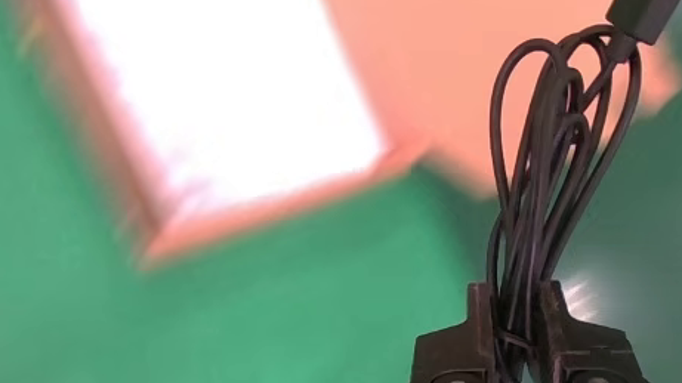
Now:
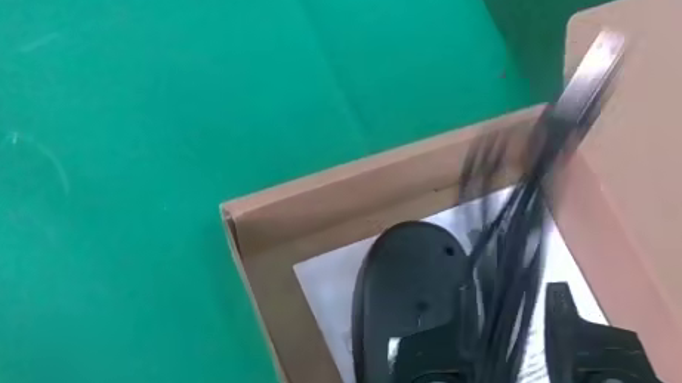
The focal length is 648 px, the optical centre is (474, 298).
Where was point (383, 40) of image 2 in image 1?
out of view
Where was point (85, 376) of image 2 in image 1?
out of view
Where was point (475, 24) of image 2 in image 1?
out of view
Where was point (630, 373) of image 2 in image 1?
on the gripper
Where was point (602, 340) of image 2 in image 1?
on the gripper
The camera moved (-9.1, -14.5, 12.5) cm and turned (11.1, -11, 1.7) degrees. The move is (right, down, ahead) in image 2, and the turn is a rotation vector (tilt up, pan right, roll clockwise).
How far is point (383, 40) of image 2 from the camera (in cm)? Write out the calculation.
Match in image 1: out of view, so can't triangulate
Estimated depth ≈ 38.9 cm
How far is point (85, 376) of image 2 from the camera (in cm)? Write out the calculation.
Match in image 1: out of view, so can't triangulate
Estimated depth ≈ 28.8 cm
